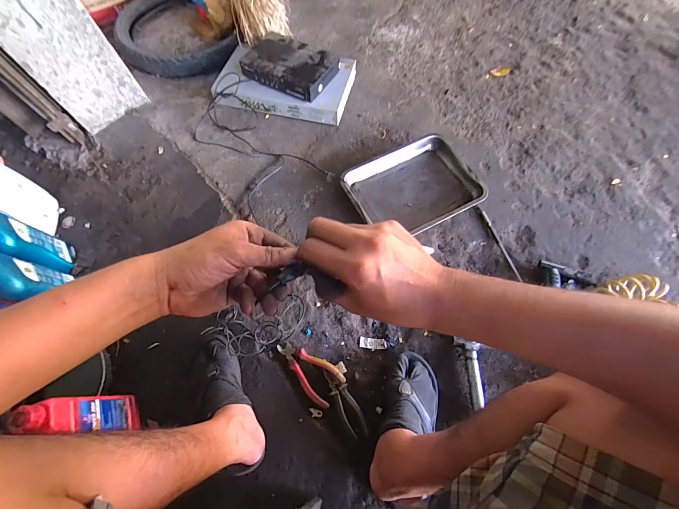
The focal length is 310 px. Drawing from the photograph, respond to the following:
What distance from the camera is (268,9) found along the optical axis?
3.392ft

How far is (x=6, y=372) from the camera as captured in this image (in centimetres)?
22.1

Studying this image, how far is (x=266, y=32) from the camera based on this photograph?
1.04m

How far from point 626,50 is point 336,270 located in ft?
4.87

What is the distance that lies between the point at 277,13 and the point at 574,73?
1.03m

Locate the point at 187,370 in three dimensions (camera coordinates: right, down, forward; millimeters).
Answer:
(-347, 267, 720)

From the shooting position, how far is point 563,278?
2.559ft

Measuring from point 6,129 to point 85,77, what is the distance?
42.3 centimetres

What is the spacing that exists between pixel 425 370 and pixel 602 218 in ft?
2.15

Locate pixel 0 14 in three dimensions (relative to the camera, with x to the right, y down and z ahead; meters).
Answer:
(-0.774, -0.548, 0.719)

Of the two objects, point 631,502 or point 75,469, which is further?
point 75,469

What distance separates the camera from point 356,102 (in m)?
1.05

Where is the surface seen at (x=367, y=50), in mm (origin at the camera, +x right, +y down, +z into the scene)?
(103, -754, 1165)

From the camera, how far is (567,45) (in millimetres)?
1123

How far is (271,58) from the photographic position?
3.246 feet

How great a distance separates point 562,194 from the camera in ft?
2.94

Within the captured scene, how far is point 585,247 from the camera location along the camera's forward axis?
82.6 centimetres

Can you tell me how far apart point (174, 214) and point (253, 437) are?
0.63m

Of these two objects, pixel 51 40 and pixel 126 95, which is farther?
pixel 126 95

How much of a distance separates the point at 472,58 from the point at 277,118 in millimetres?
732

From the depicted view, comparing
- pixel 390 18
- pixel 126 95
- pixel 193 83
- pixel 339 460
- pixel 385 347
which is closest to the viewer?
pixel 339 460

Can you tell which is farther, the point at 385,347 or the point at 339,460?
the point at 385,347

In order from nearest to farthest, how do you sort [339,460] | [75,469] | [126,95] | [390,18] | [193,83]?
[75,469] < [339,460] < [126,95] < [193,83] < [390,18]
